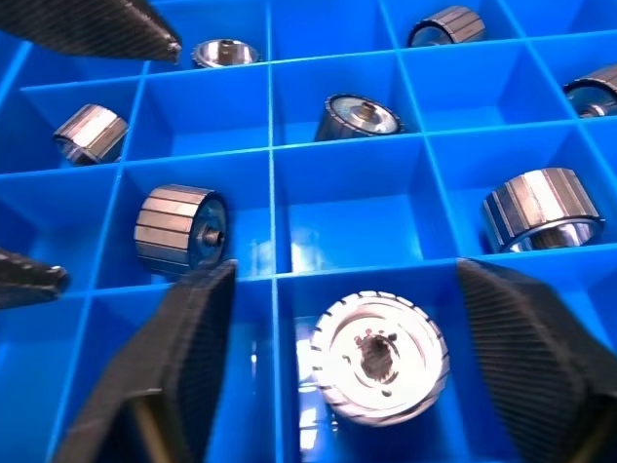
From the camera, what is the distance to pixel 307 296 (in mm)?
120

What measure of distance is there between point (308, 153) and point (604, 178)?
0.098 metres

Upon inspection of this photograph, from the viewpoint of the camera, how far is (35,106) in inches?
6.23

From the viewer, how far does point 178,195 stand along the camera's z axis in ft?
0.420

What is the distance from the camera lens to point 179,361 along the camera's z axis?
6.1cm

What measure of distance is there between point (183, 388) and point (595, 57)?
0.662ft

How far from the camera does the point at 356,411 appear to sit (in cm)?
9.3

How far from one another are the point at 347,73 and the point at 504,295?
0.118m

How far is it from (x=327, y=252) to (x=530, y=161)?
8.5 cm

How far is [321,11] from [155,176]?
10.9cm

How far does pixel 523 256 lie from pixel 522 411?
54mm

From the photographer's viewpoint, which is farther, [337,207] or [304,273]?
[337,207]

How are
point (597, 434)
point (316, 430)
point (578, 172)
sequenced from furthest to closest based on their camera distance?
point (578, 172)
point (316, 430)
point (597, 434)

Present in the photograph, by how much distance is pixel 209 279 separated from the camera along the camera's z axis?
0.275ft

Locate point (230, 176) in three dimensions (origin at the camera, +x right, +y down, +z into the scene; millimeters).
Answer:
(-29, -20, 142)

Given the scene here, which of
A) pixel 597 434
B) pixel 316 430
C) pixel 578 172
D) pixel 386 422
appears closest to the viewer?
pixel 597 434

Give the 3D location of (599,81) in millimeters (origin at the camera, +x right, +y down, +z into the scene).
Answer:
(113, -59, 150)

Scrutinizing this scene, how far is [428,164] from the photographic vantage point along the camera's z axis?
0.134m

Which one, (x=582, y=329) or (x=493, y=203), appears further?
(x=493, y=203)

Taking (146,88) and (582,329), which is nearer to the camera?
(582,329)

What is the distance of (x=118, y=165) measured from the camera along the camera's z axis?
0.440 ft

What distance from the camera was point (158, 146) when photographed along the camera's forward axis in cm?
16.1

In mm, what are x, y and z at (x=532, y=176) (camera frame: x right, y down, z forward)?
(75, -18, 130)
